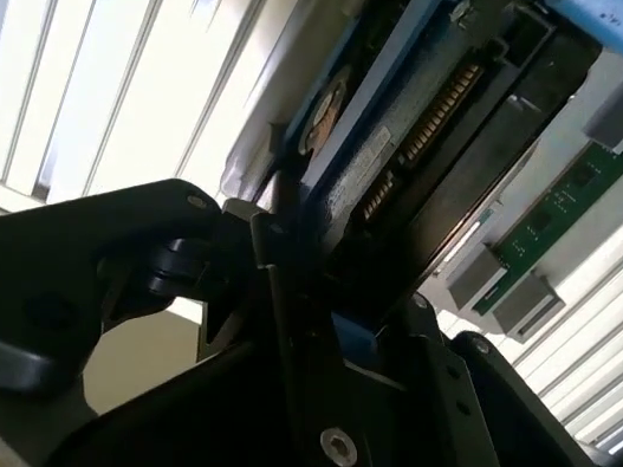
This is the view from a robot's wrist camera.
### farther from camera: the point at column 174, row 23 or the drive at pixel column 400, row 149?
The point at column 174, row 23 lies farther out.

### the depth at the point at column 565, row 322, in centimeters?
Estimated at 30.6 cm.

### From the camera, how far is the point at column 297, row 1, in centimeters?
The point at column 297, row 1 sits about 20.5 cm away.

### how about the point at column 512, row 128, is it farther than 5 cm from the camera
Yes.

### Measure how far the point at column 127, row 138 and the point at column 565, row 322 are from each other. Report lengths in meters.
Roughly 0.289 m.

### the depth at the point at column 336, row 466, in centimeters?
The camera is 6.3 cm from the point at column 336, row 466.

